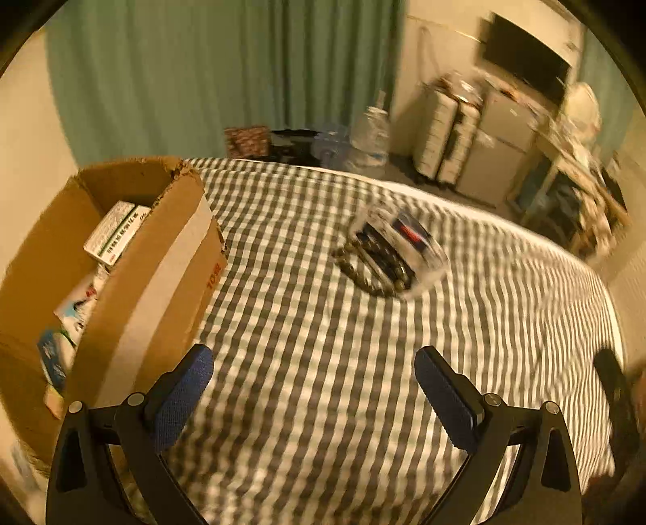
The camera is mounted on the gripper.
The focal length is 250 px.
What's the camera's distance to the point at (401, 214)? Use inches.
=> Approx. 9.6 inches
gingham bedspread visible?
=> Yes
